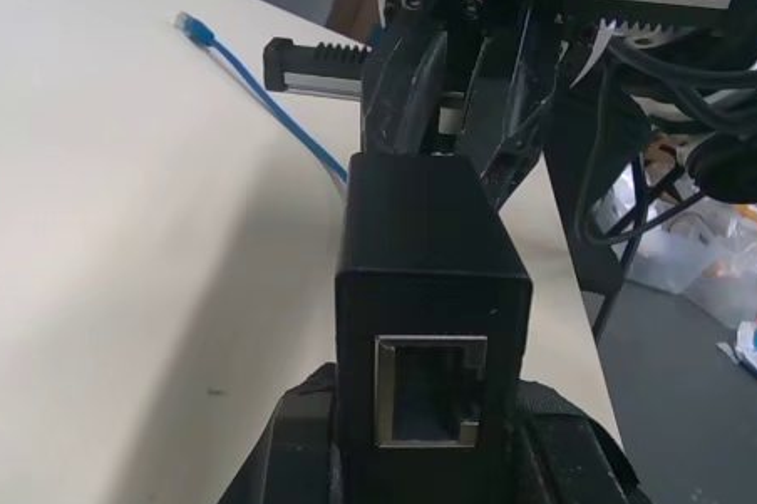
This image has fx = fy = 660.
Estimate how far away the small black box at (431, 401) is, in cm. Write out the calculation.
Physical size ≈ 1.9 cm
Endpoints: (339, 401), (513, 401)
Size in the image = 513 - 339 = 174 px
Depth = focal length · physical size / size in the image = 660 · 1.9 / 174 = 7.2 cm
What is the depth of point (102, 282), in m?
0.235
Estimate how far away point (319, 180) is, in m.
0.357
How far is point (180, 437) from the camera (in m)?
0.195
